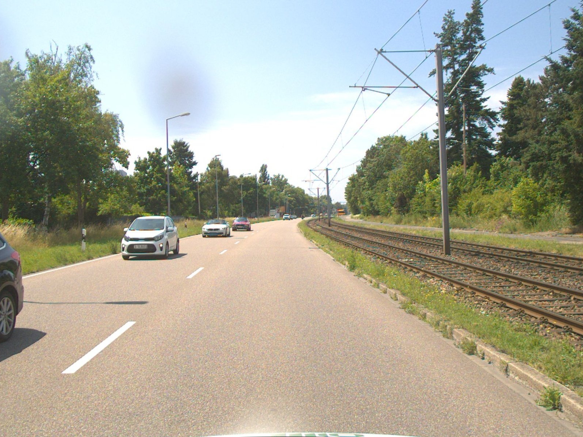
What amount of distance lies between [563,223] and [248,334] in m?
33.3

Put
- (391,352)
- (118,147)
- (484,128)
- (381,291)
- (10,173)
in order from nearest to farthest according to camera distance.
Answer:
(391,352)
(381,291)
(10,173)
(118,147)
(484,128)

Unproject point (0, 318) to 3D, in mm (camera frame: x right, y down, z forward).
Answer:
(-3452, 1133, 6962)

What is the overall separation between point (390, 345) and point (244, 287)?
5789 mm

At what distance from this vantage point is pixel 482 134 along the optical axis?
76.3 m

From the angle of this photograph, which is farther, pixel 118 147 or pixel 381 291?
pixel 118 147

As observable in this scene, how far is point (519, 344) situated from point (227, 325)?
374cm

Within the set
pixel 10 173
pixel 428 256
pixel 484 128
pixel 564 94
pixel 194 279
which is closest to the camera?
pixel 194 279

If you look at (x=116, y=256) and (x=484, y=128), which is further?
(x=484, y=128)

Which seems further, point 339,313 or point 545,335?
point 339,313

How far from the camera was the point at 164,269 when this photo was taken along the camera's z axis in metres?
16.2

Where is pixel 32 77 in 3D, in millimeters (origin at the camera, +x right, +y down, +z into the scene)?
(-14376, -7477, 32552)

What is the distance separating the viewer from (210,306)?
382 inches

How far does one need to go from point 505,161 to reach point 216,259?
5772 centimetres

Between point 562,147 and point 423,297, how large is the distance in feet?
83.7

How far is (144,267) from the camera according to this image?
16962mm

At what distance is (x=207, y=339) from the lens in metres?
7.18

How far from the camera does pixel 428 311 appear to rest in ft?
29.1

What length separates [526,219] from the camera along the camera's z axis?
40.6 m

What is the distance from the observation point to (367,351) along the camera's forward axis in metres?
6.54

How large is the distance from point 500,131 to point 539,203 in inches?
1642

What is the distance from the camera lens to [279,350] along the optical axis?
6.57 meters

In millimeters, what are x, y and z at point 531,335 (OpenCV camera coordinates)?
(2752, 1279, 6793)
